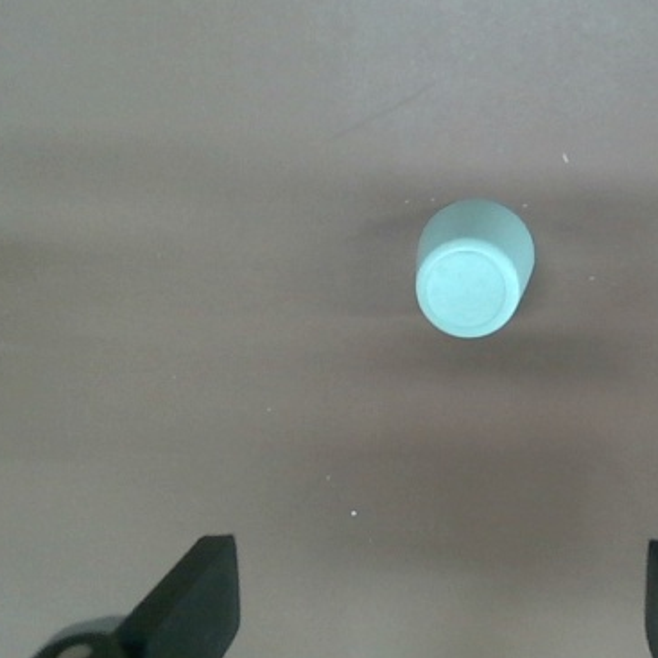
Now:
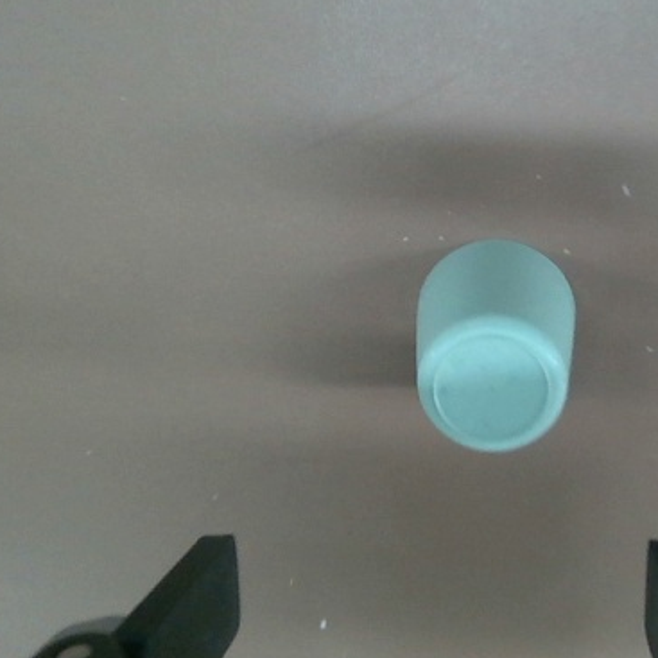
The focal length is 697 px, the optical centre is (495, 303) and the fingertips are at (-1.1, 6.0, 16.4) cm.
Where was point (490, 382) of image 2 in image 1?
[464, 284]
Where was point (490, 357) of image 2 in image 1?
[465, 267]
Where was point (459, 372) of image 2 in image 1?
[443, 277]
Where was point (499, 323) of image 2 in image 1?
[471, 244]
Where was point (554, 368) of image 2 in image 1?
[509, 273]
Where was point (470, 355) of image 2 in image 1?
[451, 266]
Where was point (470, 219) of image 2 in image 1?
[454, 184]
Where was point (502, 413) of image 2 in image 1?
[474, 306]
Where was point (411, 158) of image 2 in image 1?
[409, 143]
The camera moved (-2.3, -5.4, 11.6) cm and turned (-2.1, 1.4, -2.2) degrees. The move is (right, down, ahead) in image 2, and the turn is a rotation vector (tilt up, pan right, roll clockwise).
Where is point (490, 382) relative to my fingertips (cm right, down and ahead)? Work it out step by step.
In image 1: (464, 284)
Lens distortion: small
Without the rotation = (464, 284) rotated by (2.1, -1.4, 2.2) degrees = (448, 257)
Shift in y = 257 − 382 = -125 px
Pixels from centre = 257 − 303 = -46 px
Depth = (focal length × move down − pixels from centre × move ahead) ÷ shift = (697 × (-5.4) − (-46) × 11.6) ÷ (-125) = (-3763.8 − (-533.6)) ÷ (-125) = -3230.2 ÷ (-125) = 25.8 cm
Right of the camera = (x − centre x) × depth ÷ focal length = (490 − 495) × 25.8 ÷ 697 = -0.2 cm
Down from the camera = (y − centre y) × depth ÷ focal length = (382 − 303) × 25.8 ÷ 697 = 2.9 cm
From the fingertips = (right, down, depth) − fingertips = (-0.2, 2.9, 25.8) − (-1.1, 6.0, 16.4) = (0.9, -3.1, 9.4) cm
Is that point where the fingertips would close? no
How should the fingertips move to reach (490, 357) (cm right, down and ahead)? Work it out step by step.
In image 1: (465, 267)
Lens distortion: small
Without the rotation = (465, 267) rotated by (2.1, -1.4, 2.2) degrees = (450, 240)
Shift in y = 240 − 357 = -117 px
Pixels from centre = 240 − 303 = -63 px
Depth = (focal length × move down − pixels from centre × move ahead) ÷ shift = (697 × (-5.4) − (-63) × 11.6) ÷ (-117) = (-3763.8 − (-730.8)) ÷ (-117) = -3033 ÷ (-117) = 25.9 cm
Right of the camera = (x − centre x) × depth ÷ focal length = (490 − 495) × 25.9 ÷ 697 = -0.2 cm
Down from the camera = (y − centre y) × depth ÷ focal length = (357 − 303) × 25.9 ÷ 697 = 2.0 cm
From the fingertips = (right, down, depth) − fingertips = (-0.2, 2.0, 25.9) − (-1.1, 6.0, 16.4) = (0.9, -4.0, 9.5) cm
Is that point where the fingertips would close? no
